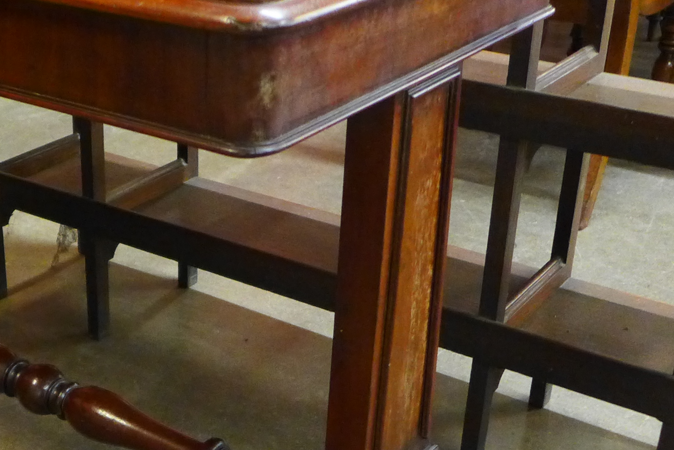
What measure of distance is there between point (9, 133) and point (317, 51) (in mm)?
2401

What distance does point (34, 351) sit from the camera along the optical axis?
2.09 meters

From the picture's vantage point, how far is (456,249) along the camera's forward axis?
6.40 feet

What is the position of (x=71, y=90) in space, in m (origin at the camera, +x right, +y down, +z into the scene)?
(-0.22, -0.11, 0.97)

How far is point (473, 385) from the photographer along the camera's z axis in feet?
5.83

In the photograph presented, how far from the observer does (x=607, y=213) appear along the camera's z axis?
9.36ft

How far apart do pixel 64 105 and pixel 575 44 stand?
8.05ft

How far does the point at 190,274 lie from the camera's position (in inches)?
93.5

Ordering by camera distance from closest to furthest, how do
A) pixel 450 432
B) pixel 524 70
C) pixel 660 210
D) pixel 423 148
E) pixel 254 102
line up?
pixel 254 102, pixel 423 148, pixel 524 70, pixel 450 432, pixel 660 210

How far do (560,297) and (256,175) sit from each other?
1305 mm

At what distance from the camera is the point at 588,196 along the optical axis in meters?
2.74

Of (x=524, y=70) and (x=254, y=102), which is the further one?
(x=524, y=70)

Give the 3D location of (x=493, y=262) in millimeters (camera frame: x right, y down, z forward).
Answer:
(211, 54, 1672)

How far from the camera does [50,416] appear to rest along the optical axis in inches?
72.8

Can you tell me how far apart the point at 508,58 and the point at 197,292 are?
885mm

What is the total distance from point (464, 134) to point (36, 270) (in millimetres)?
1354

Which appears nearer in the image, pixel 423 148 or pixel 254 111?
pixel 254 111

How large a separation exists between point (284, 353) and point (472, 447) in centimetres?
46

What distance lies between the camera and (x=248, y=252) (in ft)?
6.09

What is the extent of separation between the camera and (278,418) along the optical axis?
1.94 metres

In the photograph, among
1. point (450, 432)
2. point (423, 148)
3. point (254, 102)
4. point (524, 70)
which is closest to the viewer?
point (254, 102)

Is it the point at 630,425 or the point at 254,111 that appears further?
the point at 630,425

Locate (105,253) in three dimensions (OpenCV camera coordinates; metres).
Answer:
(-0.42, 0.05, 2.10)
